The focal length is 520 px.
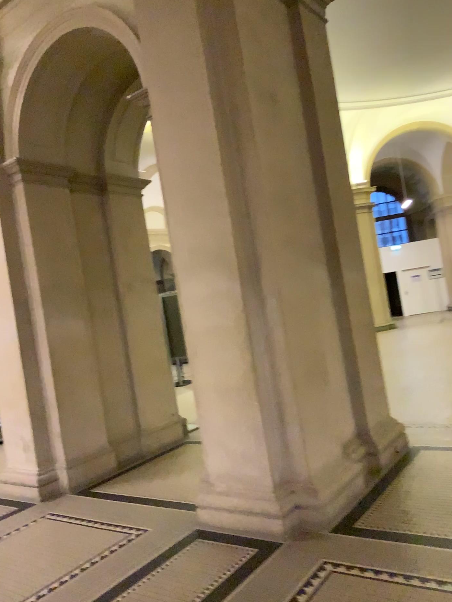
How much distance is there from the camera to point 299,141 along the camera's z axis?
13.4 ft

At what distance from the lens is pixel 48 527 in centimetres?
404

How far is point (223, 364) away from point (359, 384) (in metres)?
1.44

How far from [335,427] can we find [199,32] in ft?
9.75

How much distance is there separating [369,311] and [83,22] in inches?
138

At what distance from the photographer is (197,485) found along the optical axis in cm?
441

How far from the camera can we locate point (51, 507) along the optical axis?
448cm

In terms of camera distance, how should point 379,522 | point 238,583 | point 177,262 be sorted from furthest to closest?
point 177,262 > point 379,522 > point 238,583

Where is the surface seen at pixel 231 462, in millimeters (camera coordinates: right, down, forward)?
(36, 1103, 3549)

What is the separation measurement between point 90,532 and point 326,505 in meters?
1.77

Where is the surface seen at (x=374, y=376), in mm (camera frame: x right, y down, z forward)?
(1298, 664, 4523)

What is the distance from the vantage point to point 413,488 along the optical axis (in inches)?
146

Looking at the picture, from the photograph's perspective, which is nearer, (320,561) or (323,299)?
(320,561)

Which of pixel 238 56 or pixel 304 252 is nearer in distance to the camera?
pixel 238 56

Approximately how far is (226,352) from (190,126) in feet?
5.13

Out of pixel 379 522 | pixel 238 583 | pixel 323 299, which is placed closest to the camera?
pixel 238 583

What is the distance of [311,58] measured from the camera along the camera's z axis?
4.42 metres

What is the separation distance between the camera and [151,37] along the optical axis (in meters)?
3.65

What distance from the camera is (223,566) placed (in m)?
3.05

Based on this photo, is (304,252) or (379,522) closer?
(379,522)

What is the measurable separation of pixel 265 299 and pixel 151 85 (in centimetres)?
177

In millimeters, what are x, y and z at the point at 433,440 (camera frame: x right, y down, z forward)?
(1837, 1236, 4602)

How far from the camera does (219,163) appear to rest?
341cm
